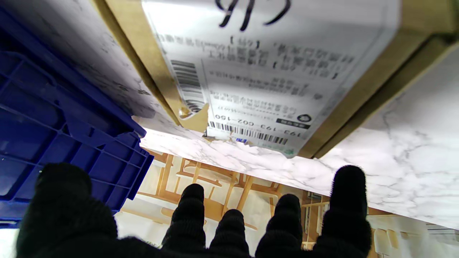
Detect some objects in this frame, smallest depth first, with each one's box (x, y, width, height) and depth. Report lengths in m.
- cardboard box: [94, 0, 362, 158], 0.048 m
- blue plastic crate: [0, 9, 153, 219], 0.146 m
- wooden chair: [120, 208, 51, 17], 0.603 m
- wooden chair: [161, 203, 96, 28], 0.616 m
- wooden chair: [373, 229, 19, 29], 0.642 m
- wooden chair: [145, 149, 25, 19], 0.642 m
- wooden chair: [147, 150, 27, 45], 0.644 m
- wooden chair: [176, 158, 63, 58], 0.650 m
- wooden chair: [234, 174, 49, 43], 0.672 m

